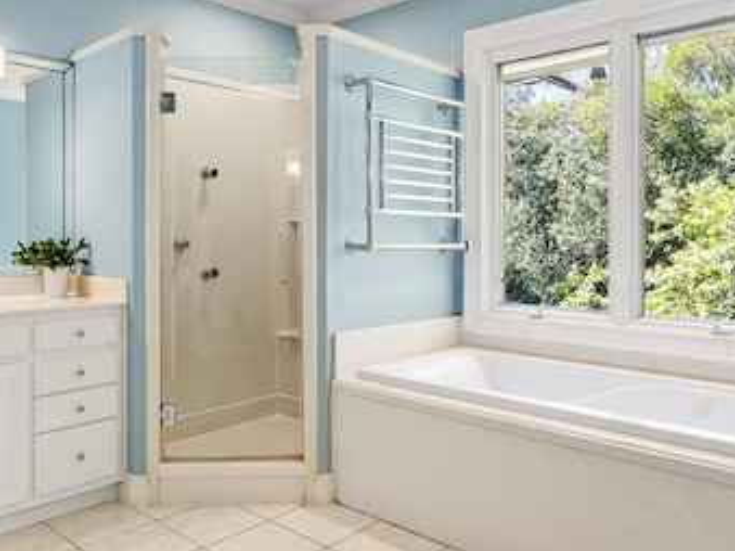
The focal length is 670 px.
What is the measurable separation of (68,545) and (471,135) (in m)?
2.63

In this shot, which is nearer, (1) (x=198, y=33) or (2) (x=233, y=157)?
(2) (x=233, y=157)

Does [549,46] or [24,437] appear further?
[549,46]

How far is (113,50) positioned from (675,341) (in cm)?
272

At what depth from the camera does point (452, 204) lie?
11.6 feet

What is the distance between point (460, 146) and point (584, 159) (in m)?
0.64

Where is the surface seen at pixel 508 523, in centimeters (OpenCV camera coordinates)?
(47, 84, 234)

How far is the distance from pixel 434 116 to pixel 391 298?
986mm

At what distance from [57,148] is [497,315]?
7.52ft

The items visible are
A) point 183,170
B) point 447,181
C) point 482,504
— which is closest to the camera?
point 482,504

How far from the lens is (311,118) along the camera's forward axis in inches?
111

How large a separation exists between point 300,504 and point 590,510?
4.07ft

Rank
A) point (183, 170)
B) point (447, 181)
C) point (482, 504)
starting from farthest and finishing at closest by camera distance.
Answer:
point (447, 181) > point (183, 170) > point (482, 504)

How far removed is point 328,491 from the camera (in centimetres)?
288

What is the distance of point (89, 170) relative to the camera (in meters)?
2.94

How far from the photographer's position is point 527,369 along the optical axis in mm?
3183

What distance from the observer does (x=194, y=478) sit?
283 centimetres

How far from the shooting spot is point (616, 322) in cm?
309

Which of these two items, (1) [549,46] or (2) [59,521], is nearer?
(2) [59,521]

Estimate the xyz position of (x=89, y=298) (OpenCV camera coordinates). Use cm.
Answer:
(-125, 10, 293)

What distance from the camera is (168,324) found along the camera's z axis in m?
2.93

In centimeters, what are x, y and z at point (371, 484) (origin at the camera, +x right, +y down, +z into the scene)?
(1, 85, 276)

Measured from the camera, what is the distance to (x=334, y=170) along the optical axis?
2867mm
